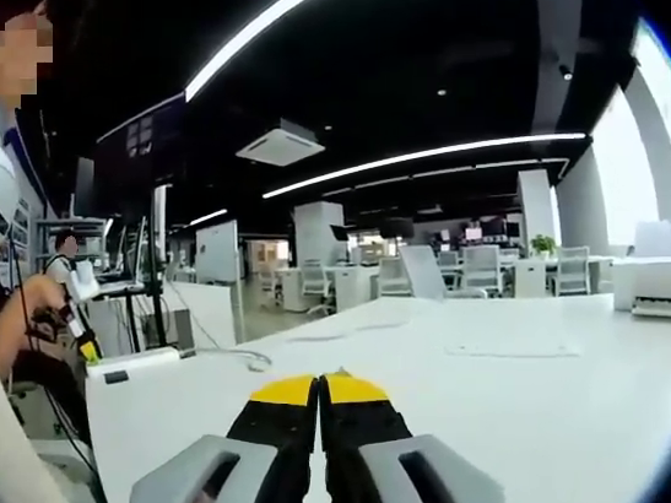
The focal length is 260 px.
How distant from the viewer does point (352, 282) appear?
12.257ft

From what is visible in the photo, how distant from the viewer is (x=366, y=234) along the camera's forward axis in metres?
5.156

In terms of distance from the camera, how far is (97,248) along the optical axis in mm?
3058

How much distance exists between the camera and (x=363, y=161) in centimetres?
423.8

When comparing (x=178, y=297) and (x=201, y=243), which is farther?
(x=201, y=243)

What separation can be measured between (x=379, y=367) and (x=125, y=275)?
4.426 feet

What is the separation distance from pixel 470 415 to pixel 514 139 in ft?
13.546

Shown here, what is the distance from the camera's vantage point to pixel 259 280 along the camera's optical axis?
4828 mm

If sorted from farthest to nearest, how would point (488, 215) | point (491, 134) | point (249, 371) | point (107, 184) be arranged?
point (488, 215), point (491, 134), point (107, 184), point (249, 371)

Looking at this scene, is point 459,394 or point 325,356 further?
point 325,356

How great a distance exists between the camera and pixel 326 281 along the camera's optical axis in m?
4.001

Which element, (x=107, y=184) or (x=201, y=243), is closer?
(x=107, y=184)

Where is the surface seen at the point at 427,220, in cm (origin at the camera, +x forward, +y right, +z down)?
(504.1, 188.3, -64.2)

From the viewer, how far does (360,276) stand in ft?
12.397

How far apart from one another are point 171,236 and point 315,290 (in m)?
3.138

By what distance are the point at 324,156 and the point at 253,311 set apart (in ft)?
9.906

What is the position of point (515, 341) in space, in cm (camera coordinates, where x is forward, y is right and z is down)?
(45.2, 40.9, 19.7)

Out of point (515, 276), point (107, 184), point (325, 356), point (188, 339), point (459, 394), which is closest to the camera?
point (459, 394)

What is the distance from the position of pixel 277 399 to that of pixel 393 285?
11.883 feet

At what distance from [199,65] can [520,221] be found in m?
6.161

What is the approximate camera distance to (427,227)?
5.046 meters

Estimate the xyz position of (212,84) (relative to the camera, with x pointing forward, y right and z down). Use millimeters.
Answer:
(2036, -1224, -1746)

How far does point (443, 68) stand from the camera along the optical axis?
1991 mm
